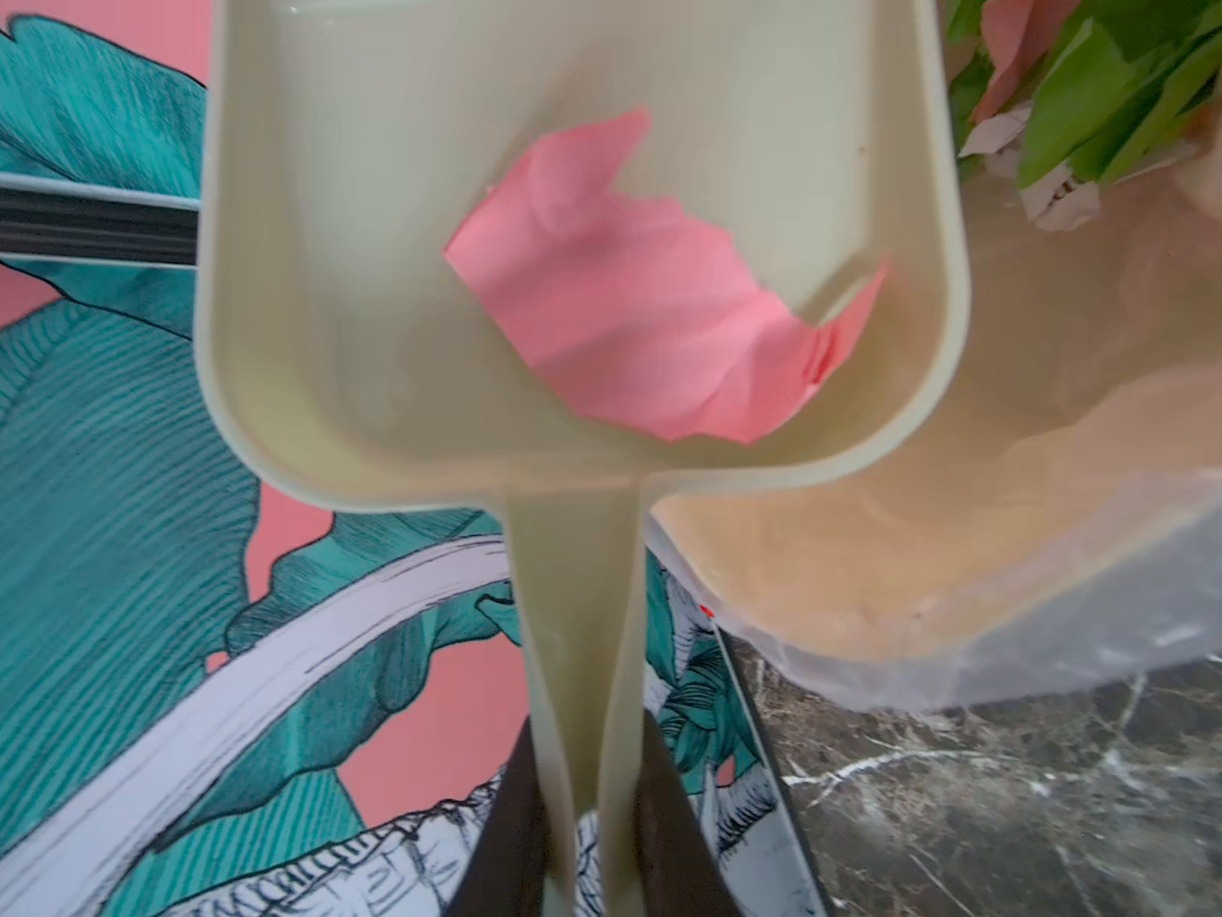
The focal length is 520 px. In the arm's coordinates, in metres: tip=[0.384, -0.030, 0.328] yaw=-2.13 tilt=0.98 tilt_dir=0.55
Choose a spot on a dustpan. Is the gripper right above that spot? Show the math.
Dustpan: pixel (378, 106)
Spot straight below the gripper: (1039, 507)
Error right in the image ≈ -0.046 m
Error up in the image ≈ 0.115 m
Image right, in the arm's axes = (cos(yaw), sin(yaw)) = (cos(-2.13), sin(-2.13)) = (-0.531, -0.848)
Image up, in the arm's axes = (-sin(yaw), cos(yaw)) = (0.848, -0.531)
Move = error right × image right + error up × image up = -0.046 × (-0.531, -0.848) + 0.115 × (0.848, -0.531) = (0.122, -0.022) m
New position = tip + move = (0.384, -0.030) + (0.122, -0.022) = (0.506, -0.052) m
Distance to move = √(0.122² + (-0.022)²) = 0.124 m
Lined up (within 0.02 m)? 0.124 ≥ 0.02, so no
